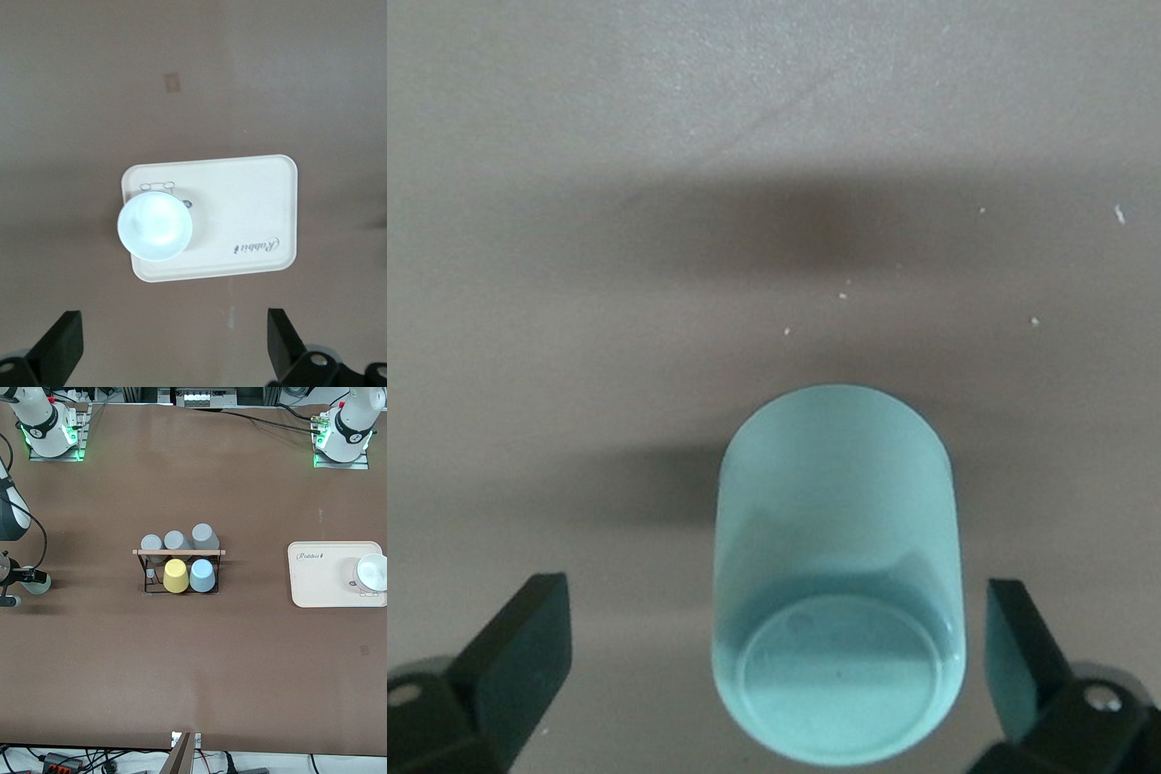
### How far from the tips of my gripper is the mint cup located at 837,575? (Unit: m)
about 0.022 m

